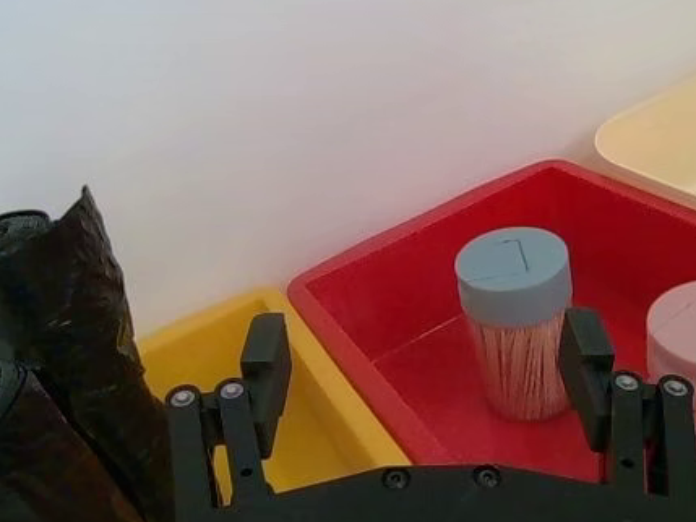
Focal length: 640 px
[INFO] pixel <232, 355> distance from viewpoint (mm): 339
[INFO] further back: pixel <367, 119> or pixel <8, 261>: pixel <367, 119>
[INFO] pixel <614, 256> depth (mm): 357
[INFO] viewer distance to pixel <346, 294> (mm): 350
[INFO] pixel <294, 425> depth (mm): 338
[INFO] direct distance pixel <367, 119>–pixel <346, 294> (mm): 95
